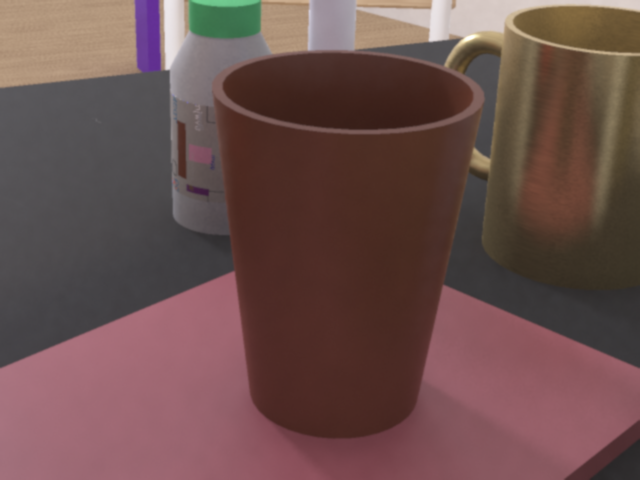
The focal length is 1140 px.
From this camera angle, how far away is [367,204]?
0.982ft

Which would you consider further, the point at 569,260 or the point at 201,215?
the point at 201,215

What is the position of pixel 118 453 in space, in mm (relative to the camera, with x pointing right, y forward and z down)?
(-59, 331, 62)

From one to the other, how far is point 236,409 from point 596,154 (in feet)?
0.57

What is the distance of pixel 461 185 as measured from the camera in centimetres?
32.0

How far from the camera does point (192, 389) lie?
36.3 cm

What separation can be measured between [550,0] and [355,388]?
335.6 centimetres

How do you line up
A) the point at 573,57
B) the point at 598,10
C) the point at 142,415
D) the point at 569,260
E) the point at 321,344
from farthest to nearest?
the point at 598,10 → the point at 569,260 → the point at 573,57 → the point at 142,415 → the point at 321,344

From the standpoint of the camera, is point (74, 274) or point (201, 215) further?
point (201, 215)

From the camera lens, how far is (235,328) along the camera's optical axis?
0.40 metres

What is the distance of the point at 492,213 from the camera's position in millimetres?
473

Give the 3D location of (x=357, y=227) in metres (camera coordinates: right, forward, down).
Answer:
(0.010, 0.303, -0.003)

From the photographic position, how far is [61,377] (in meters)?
0.37

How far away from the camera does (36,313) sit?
16.59 inches

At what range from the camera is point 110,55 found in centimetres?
345.4

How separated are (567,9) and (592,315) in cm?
13.4

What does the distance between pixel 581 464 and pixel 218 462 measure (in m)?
0.11
